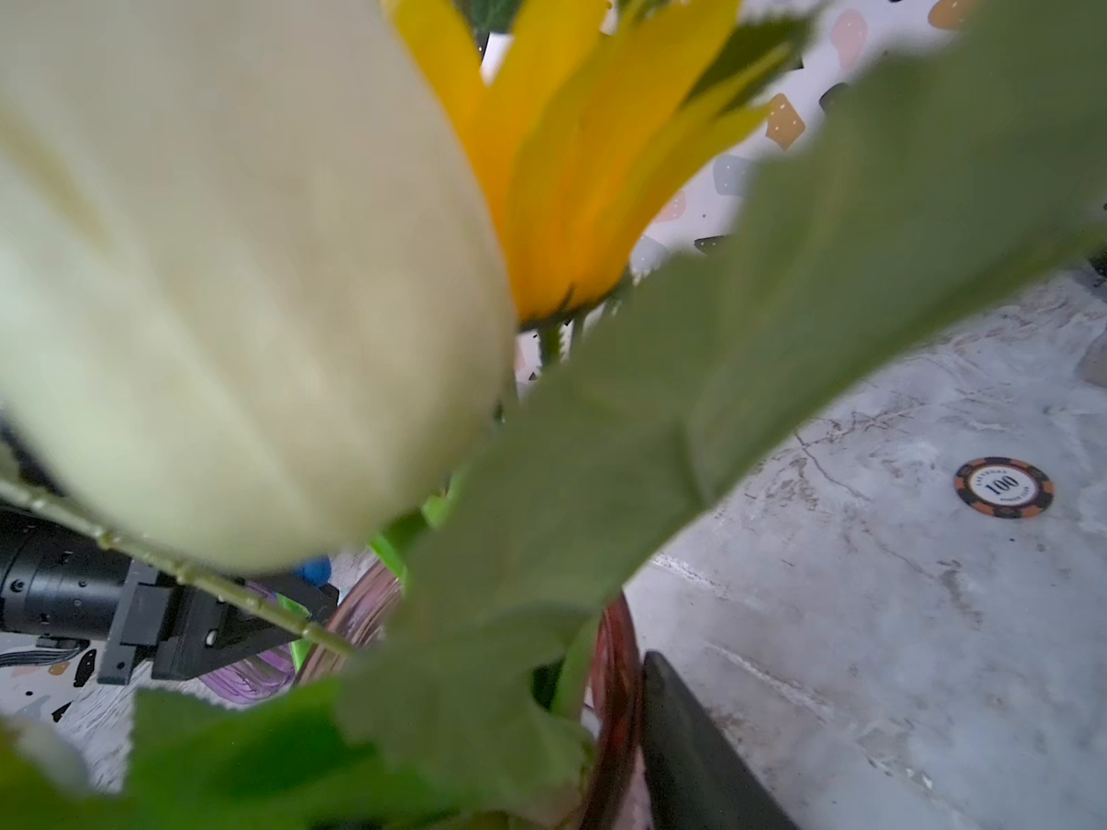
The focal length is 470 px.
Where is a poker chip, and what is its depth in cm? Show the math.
Position in the image: (1004, 488)
Opposite edges: (1004, 456), (1004, 518)
Apparent size = 518 − 456 = 62 px
Physical size ≈ 3.8 cm
Depth = focal length × physical size / apparent size = 470 × 3.8 / 62 = 28.8 cm
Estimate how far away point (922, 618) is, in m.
0.25
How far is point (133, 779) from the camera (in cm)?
5.8
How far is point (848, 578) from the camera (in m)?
0.28
